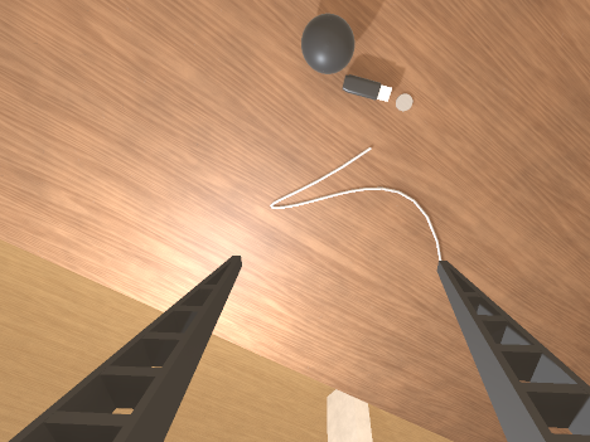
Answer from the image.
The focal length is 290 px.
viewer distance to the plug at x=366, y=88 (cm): 31.8
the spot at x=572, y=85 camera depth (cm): 30.0
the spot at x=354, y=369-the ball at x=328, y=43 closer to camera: ball at x=328, y=43
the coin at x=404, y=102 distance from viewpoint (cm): 33.4
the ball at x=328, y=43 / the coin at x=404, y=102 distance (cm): 12.5
